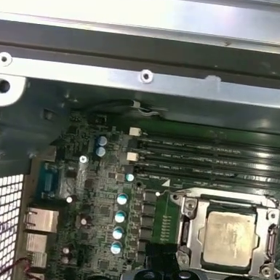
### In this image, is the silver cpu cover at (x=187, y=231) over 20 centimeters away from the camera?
yes

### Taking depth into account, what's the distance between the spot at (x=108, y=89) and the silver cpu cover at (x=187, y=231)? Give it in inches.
6.7 inches

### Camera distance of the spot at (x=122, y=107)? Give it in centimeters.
22.0 centimeters

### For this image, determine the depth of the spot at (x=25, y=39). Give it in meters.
0.100 meters

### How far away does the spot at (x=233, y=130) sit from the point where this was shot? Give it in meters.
0.241 meters

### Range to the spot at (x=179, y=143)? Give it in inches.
9.7 inches

